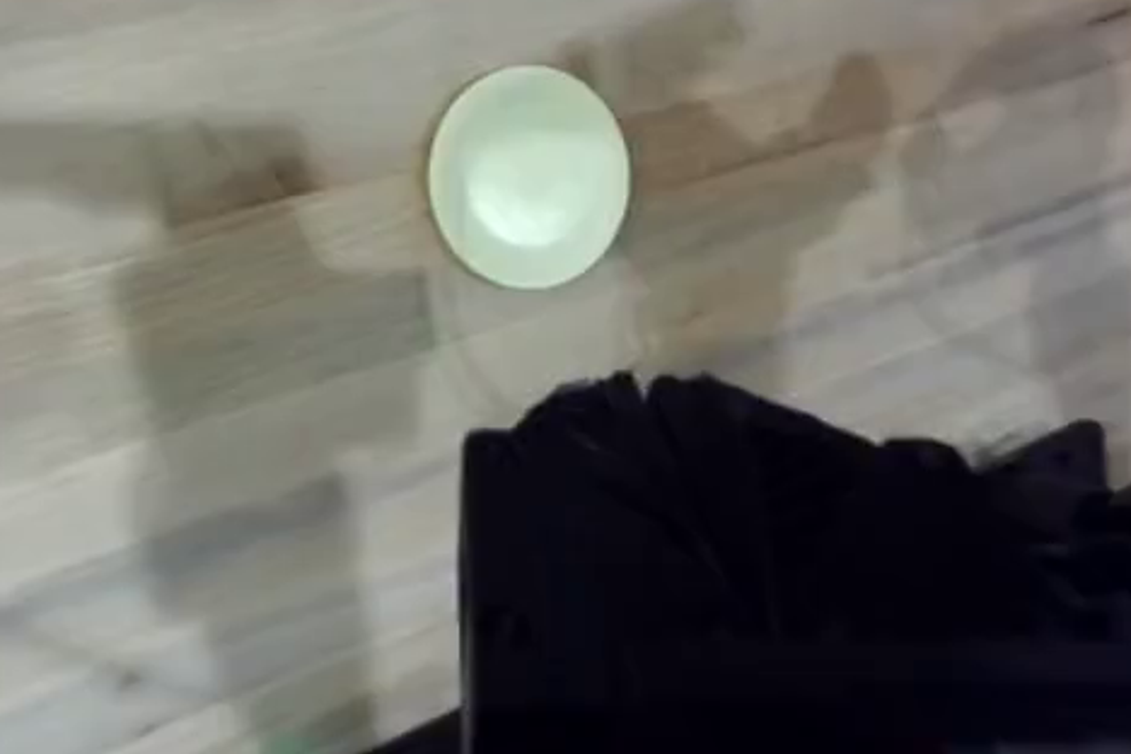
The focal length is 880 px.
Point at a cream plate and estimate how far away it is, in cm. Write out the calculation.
Position in the image: (528, 155)
Edges: (529, 66), (529, 288)
Apparent size = 288 − 66 = 222 px
True size ≈ 11.6 cm
Distance = focal length × true size ÷ apparent size = 880 × 11.6 ÷ 222 = 46.0 cm
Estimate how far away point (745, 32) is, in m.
0.507
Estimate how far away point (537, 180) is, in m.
0.466
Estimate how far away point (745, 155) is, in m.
0.515
